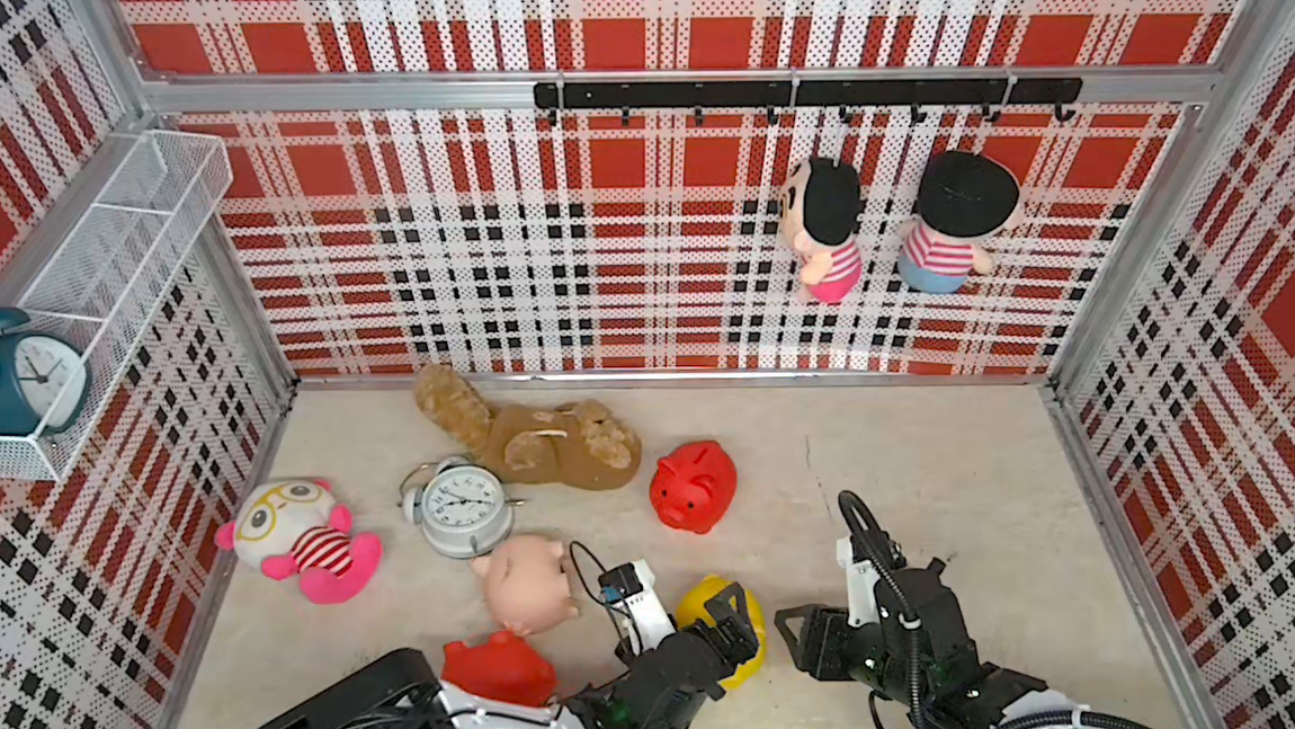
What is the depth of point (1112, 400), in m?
1.17
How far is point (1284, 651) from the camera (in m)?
0.86
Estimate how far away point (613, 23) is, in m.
0.88
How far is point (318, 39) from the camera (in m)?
0.89
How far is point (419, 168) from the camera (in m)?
1.01
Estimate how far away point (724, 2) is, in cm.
86.2
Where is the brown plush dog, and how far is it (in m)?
(574, 444), 1.040 m
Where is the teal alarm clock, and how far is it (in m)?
(7, 378), 0.623 m
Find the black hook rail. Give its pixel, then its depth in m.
(990, 92), 0.905 m
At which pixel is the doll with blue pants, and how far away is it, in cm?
(963, 198), 94.1 cm
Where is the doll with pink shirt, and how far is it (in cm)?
(820, 197), 94.4 cm
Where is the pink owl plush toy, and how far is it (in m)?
(292, 523), 0.991 m
